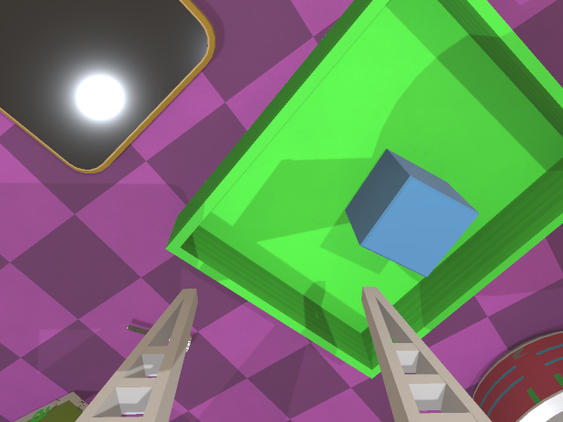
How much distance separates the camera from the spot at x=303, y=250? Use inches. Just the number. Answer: 7
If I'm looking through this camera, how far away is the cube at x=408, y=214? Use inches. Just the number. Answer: 5
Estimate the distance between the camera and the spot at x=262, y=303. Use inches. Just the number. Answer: 6
